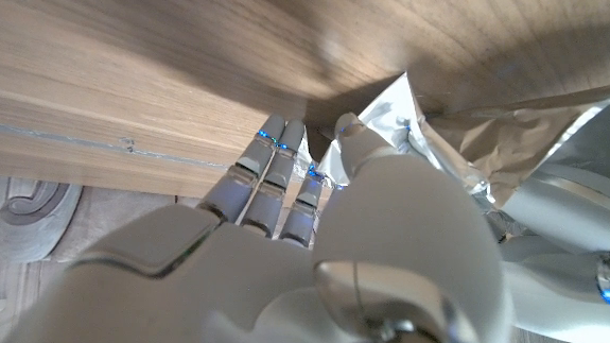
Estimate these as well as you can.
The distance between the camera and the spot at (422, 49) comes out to 13.1 centimeters.
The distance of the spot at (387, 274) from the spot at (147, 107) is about 20.7 centimeters.
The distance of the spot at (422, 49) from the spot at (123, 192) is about 56.3 centimeters.
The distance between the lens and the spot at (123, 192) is 47.9 centimeters.
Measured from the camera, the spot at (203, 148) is 26.2 centimeters away.
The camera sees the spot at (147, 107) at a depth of 18.8 centimeters.
